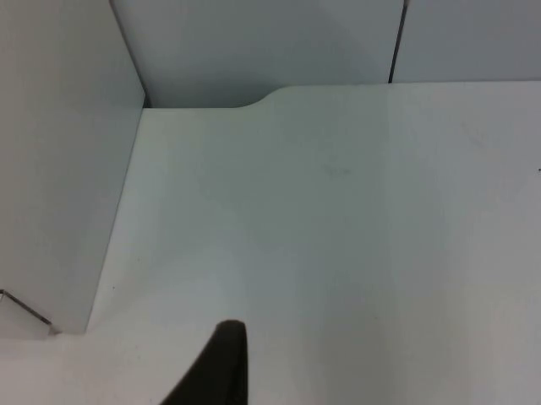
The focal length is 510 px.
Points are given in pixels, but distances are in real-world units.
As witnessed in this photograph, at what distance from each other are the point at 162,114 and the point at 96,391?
28.1 cm

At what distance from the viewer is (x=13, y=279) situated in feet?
1.08

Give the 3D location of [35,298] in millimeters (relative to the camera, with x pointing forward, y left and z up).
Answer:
(356, 160, -55)

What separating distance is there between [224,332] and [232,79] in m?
0.46

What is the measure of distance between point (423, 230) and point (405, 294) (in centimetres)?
6.3

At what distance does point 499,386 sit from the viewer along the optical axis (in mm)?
384

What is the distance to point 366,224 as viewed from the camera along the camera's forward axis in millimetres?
460

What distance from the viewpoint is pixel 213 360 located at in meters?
0.09

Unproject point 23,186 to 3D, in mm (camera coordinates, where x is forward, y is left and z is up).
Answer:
(331, 157, 20)

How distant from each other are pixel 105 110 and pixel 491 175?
0.35 meters

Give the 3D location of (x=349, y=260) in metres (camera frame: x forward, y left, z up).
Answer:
(0.444, -0.069, -0.037)

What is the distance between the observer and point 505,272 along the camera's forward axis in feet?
1.41

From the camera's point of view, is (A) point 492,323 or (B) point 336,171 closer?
(A) point 492,323

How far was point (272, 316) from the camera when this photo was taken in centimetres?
42.2

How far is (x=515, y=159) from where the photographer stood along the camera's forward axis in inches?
19.08

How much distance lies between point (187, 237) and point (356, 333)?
17.0 cm

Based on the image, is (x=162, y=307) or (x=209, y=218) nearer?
(x=162, y=307)

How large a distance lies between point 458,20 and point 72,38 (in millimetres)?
331

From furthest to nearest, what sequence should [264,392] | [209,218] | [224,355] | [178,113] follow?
[178,113] > [209,218] > [264,392] > [224,355]

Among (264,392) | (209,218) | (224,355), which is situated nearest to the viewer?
(224,355)

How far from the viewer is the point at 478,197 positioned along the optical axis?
18.37 inches

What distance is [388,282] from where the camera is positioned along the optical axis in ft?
1.41

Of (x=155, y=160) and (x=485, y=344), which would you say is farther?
(x=155, y=160)
